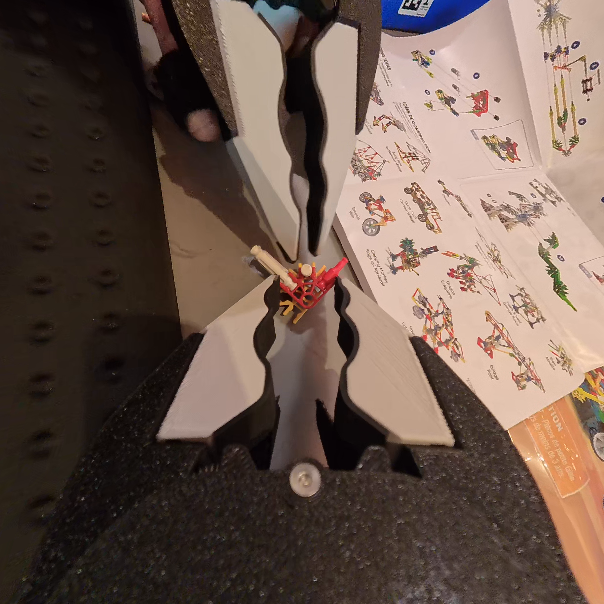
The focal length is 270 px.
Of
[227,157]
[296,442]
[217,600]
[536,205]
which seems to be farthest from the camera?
[536,205]

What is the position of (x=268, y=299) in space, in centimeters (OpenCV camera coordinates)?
(-1.4, -0.1, 11.8)

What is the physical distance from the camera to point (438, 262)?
0.631 feet

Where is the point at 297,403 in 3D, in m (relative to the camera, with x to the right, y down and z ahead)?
(-0.002, 0.056, 0.148)

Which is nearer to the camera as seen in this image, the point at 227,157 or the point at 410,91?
the point at 227,157

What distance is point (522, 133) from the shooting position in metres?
0.300

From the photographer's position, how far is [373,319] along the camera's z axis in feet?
0.331

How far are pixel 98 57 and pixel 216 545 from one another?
10.01 inches

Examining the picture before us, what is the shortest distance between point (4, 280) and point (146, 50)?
0.201m

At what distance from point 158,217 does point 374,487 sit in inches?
6.56

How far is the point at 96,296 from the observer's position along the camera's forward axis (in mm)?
124

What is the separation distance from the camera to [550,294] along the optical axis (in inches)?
8.28

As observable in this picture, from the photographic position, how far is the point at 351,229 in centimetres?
18.7

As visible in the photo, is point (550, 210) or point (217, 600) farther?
point (550, 210)

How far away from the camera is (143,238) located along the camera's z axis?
0.472 ft

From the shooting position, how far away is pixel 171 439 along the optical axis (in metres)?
0.062

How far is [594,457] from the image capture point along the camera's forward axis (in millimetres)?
172

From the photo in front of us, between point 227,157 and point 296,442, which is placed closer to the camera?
point 296,442

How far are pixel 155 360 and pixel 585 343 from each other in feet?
0.952

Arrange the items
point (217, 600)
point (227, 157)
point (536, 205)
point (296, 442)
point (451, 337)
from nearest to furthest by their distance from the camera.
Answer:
point (217, 600) < point (296, 442) < point (451, 337) < point (227, 157) < point (536, 205)

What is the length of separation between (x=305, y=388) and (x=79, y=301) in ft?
0.383

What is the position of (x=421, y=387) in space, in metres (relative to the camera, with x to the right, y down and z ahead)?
(0.034, 0.024, 0.074)

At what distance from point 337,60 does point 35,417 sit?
193 mm
